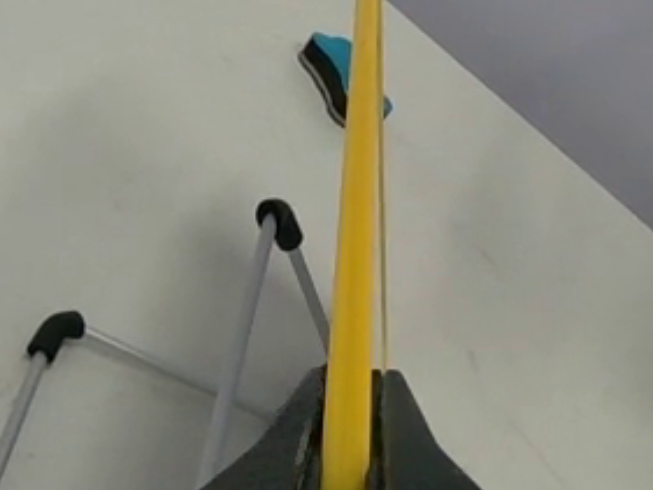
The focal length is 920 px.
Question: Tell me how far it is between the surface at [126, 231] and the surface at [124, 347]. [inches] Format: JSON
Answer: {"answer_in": 3}

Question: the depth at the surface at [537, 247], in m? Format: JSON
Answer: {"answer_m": 0.64}

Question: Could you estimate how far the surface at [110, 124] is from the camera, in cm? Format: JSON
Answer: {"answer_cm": 47}

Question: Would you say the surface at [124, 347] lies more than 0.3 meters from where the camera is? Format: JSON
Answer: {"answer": true}

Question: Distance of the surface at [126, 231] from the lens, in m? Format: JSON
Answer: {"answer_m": 0.42}

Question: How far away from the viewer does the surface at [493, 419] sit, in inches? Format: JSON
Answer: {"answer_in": 19}

